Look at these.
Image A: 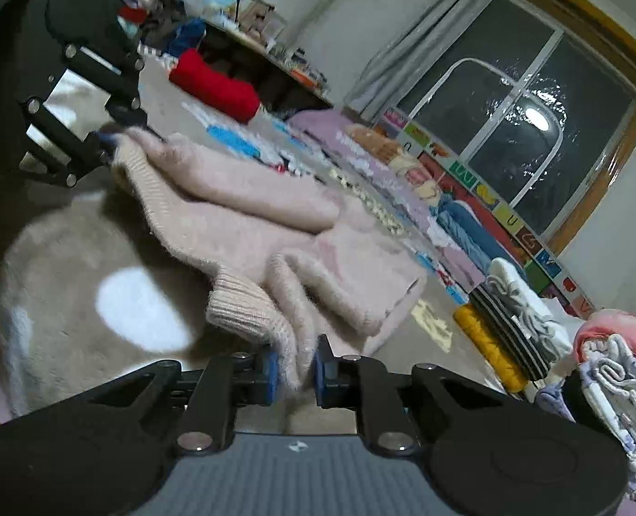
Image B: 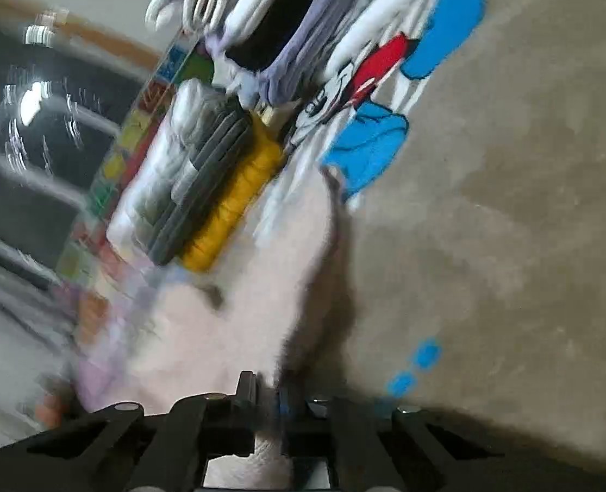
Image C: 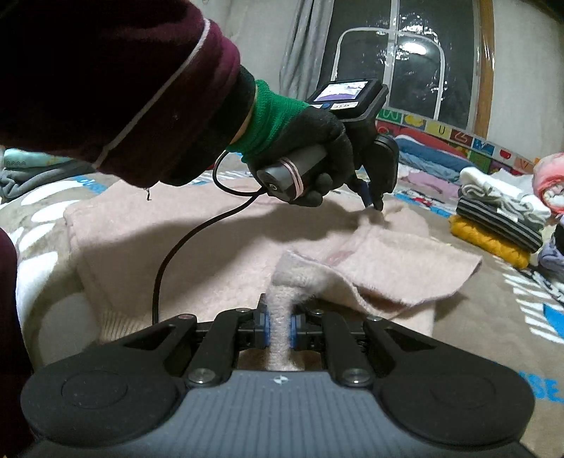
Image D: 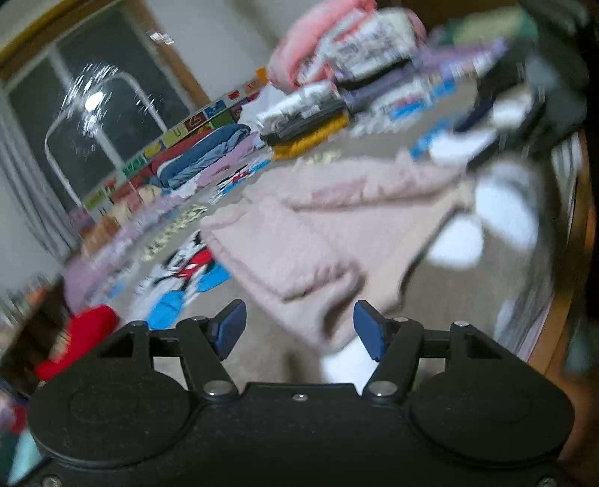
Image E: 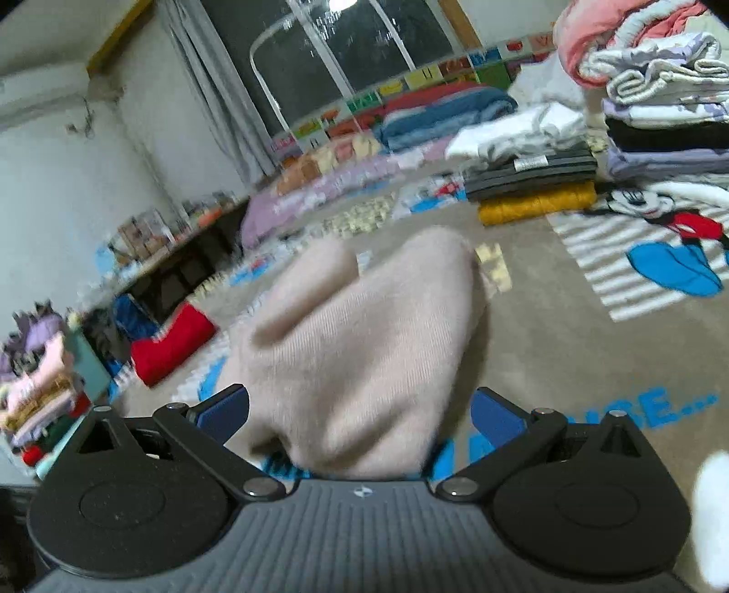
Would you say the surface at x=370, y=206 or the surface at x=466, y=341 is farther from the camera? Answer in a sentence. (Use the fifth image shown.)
The surface at x=370, y=206 is further.
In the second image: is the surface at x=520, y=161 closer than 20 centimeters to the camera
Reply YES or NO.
YES
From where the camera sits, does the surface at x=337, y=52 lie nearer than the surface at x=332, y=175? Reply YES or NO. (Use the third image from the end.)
NO
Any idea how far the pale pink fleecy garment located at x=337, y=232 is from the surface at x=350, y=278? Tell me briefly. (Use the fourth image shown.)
Somewhere around 8.5 centimeters.
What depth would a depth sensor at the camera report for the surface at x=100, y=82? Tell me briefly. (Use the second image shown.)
Around 154.2 centimeters.
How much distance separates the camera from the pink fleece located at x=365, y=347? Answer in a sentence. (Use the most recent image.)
That's 23.3 centimeters.
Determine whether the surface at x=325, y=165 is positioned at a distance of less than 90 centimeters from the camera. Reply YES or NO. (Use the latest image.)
NO
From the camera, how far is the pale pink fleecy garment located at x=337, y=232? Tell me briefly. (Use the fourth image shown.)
Around 26.8 centimeters.
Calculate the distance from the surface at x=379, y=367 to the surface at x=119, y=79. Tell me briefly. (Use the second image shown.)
About 183.1 centimeters.
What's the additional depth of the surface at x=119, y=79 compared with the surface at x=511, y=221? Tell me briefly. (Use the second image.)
By about 146.0 centimeters.
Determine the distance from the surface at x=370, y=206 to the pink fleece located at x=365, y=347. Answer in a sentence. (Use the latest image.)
They're about 77.3 centimeters apart.
